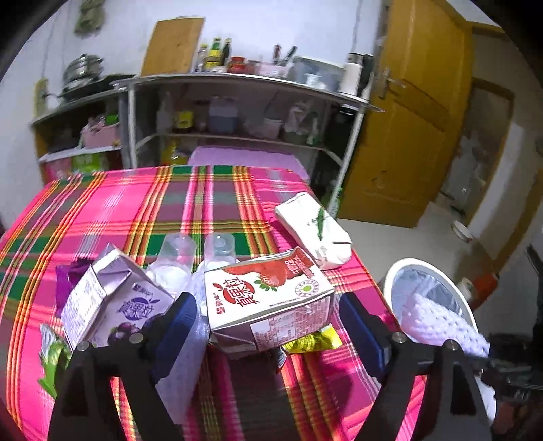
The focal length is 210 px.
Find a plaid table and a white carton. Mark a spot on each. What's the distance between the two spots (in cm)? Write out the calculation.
Plaid table: at (136, 204), depth ≈ 25.4 cm
White carton: at (316, 231), depth ≈ 22.5 cm
Gap across the image ≈ 24.6 cm
Depth gap = 25.4 − 22.5 = 2.9 cm
Distance = √(gap across the image² + depth gap²) = √(24.6² + 2.9²) = 24.8 cm
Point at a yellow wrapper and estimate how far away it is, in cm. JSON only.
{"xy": [312, 341], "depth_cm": 13.6}
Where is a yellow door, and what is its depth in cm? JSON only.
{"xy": [407, 119], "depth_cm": 86.2}
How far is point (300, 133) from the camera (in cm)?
106.7
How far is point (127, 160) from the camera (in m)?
0.751
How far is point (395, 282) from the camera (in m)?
0.298
